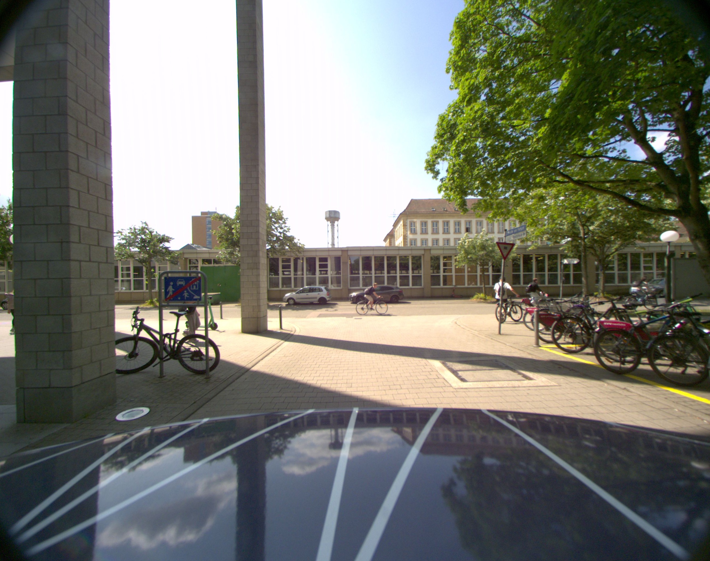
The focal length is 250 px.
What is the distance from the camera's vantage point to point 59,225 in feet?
8.83

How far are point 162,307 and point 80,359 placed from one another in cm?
125

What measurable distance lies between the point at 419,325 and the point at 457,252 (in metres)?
14.7

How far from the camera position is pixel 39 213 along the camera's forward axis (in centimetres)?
267

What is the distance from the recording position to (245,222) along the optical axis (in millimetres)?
8053

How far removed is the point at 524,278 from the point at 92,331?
98.0 ft

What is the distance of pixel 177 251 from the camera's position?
23111 millimetres

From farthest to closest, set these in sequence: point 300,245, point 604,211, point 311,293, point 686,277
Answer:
point 300,245, point 311,293, point 604,211, point 686,277

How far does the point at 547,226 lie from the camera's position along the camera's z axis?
13065 mm

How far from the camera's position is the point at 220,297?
23.8 meters

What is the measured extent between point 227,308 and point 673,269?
22.9 m

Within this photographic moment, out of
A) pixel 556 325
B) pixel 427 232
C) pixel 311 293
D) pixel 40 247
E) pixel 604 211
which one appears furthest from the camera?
pixel 427 232

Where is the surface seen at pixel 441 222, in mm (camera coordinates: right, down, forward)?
(21381, -15148, 62303)

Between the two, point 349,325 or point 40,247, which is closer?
point 40,247

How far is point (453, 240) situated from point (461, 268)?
46.4 metres

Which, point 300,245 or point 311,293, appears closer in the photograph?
point 311,293

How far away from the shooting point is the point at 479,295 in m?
23.5

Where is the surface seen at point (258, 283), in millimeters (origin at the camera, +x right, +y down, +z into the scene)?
(-3186, 13, 8105)

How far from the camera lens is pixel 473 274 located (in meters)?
23.7

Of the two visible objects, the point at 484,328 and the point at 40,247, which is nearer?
the point at 40,247

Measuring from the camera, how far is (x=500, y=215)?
31.7ft

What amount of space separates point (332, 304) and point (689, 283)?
17.5 m

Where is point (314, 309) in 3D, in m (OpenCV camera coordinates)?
(-2.92, 1.83, 17.57)
